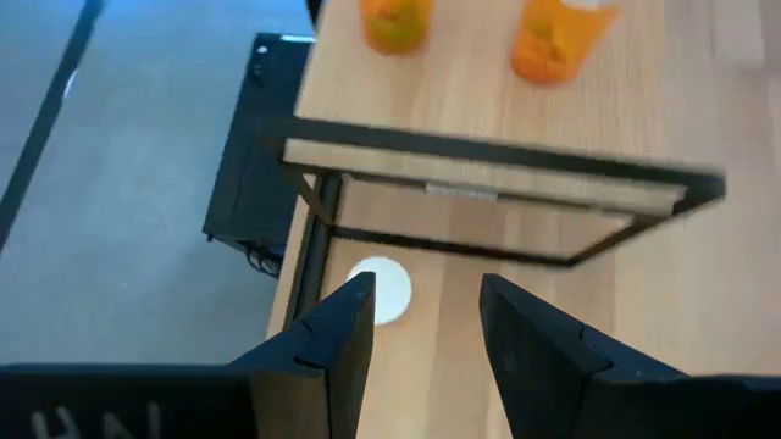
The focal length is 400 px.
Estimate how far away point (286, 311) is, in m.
0.309
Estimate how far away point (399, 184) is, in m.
0.209
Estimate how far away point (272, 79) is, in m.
0.775
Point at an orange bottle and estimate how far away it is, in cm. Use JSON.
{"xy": [388, 38], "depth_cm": 21.7}
